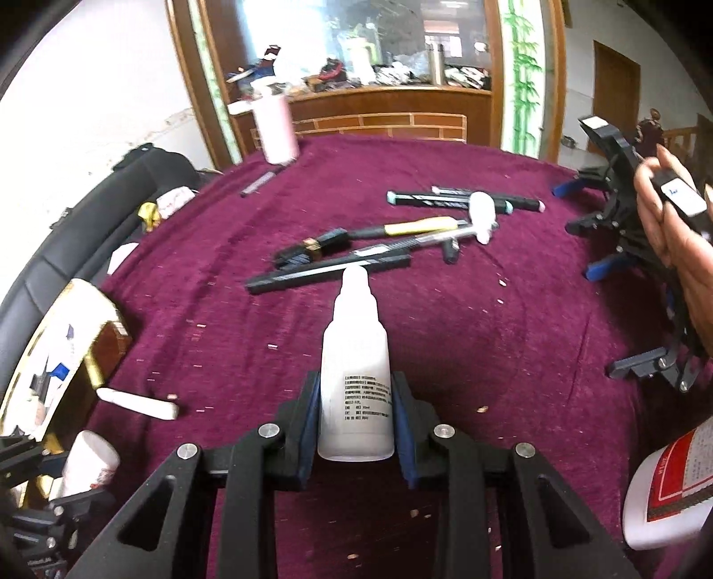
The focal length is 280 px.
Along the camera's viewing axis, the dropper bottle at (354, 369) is 4.1 inches out.
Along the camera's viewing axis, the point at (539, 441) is 4.9 inches out.
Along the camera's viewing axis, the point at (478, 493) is 2.0 inches out.
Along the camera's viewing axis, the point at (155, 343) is 8.5 inches out.
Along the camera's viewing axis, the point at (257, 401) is 6.8 inches out.
